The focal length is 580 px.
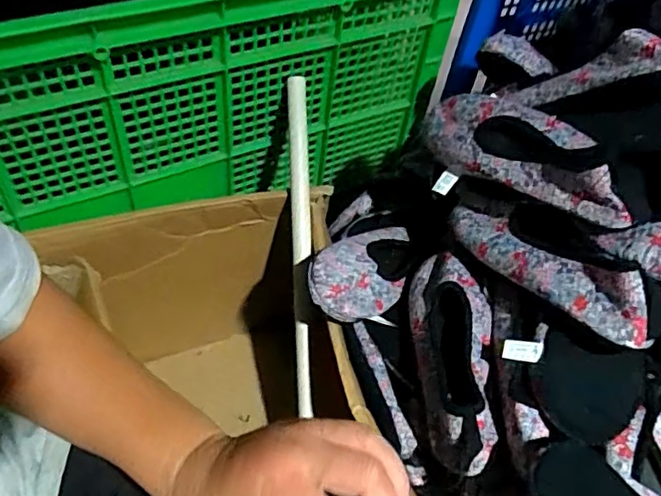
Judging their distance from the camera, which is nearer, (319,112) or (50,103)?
(50,103)

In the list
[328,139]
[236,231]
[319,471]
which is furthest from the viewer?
[328,139]

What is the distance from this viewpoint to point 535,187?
1.887ft

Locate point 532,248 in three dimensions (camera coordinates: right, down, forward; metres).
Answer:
(0.202, 0.000, 0.586)

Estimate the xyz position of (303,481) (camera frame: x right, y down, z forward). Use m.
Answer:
(-0.014, 0.122, 0.304)

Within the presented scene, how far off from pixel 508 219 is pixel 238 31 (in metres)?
0.37

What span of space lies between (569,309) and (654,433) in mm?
142

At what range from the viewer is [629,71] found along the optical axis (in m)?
0.60

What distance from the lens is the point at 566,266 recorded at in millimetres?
556

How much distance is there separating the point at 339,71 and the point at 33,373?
572 mm

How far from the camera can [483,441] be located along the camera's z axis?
0.54 m

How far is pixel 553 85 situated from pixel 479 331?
283 millimetres

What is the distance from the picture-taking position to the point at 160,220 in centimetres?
72.8

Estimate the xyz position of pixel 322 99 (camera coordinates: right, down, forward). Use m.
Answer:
(-0.011, -0.207, 0.813)

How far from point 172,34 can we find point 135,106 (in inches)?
3.79

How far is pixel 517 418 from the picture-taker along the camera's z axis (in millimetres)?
537

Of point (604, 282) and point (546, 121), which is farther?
point (546, 121)

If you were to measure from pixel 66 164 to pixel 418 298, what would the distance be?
1.460 feet

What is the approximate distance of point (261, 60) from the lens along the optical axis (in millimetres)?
713

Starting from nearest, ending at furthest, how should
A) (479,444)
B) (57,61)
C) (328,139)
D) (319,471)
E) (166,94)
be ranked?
(319,471) → (479,444) → (57,61) → (166,94) → (328,139)

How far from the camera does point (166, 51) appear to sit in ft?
2.10

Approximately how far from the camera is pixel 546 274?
0.56 m

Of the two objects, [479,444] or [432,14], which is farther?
[432,14]
